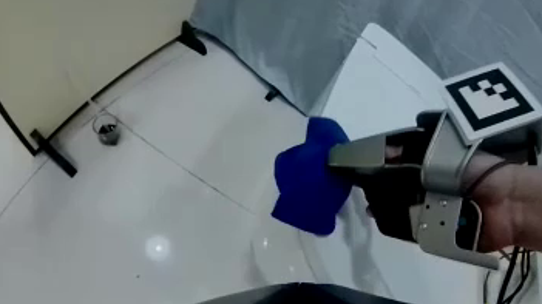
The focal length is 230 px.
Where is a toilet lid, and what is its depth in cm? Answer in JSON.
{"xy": [371, 74], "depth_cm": 44.8}
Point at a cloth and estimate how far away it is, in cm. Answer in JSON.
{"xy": [308, 179], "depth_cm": 24.8}
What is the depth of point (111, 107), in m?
0.621
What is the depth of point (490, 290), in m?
1.028
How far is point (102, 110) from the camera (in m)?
0.600
